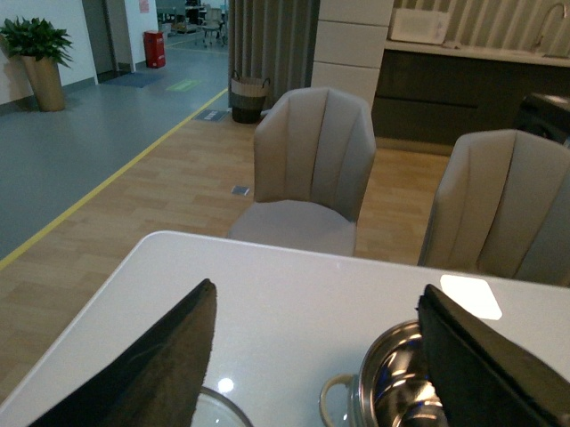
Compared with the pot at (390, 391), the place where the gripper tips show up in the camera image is higher.
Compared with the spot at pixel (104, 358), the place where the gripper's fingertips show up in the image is higher.
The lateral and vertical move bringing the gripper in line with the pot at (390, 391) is 116 mm to the right and 314 mm down.
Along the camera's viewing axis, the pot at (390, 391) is 414 mm out.
